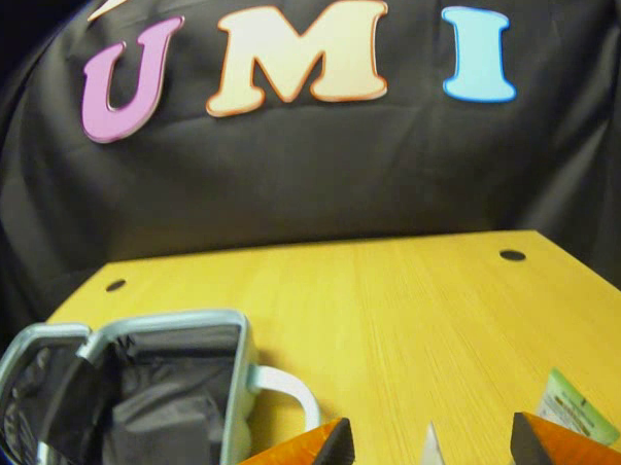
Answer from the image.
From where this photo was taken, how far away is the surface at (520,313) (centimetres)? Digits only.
37.1

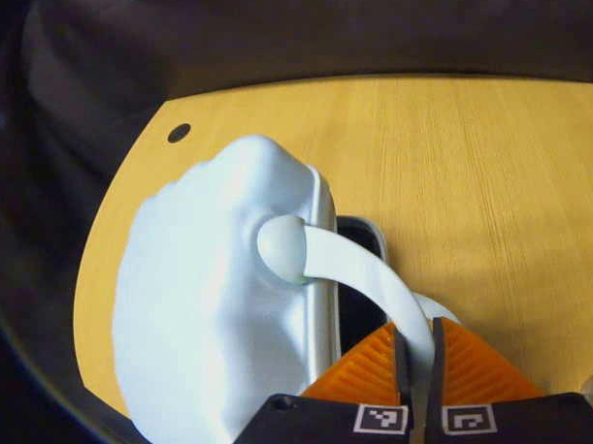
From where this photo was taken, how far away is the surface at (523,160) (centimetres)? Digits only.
28.0

